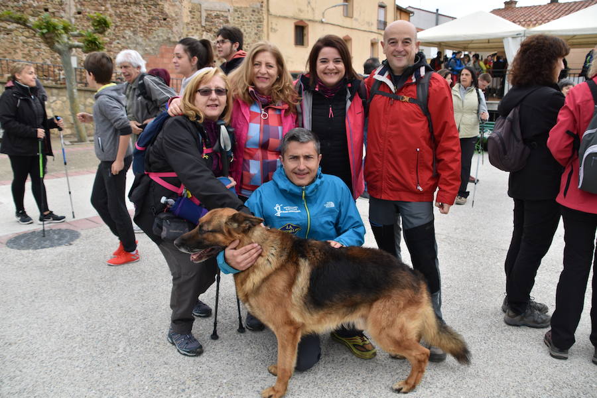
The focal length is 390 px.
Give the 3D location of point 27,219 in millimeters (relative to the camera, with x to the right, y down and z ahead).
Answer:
(-4025, 301, 5809)

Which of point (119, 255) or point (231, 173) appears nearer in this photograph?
point (231, 173)

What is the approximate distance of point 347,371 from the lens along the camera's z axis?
2822mm

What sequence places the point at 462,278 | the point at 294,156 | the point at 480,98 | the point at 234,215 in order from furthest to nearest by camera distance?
1. the point at 480,98
2. the point at 462,278
3. the point at 294,156
4. the point at 234,215

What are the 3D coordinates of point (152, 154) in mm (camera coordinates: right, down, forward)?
(-1036, -314, 2781)

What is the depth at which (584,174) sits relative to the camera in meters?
2.51

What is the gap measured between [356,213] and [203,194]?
3.93 feet

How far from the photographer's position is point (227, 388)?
2625 mm

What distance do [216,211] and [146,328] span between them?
60.5 inches

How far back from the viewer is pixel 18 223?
579 centimetres

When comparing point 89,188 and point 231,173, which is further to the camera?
point 89,188

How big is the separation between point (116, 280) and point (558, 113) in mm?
4346

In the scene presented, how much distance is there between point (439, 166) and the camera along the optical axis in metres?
2.98

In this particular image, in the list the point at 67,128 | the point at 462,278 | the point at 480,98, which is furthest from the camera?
the point at 67,128

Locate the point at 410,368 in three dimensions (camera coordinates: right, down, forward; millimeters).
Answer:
(805, 1214, 2801)

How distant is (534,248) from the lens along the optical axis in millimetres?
3162

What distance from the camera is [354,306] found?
2.54m

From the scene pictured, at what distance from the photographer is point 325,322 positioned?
2.57 m

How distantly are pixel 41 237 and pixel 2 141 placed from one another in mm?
1465

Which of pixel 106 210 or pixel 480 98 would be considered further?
pixel 480 98

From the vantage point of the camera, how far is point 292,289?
8.36 feet

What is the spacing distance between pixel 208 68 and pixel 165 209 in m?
1.07

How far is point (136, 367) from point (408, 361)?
1.98m
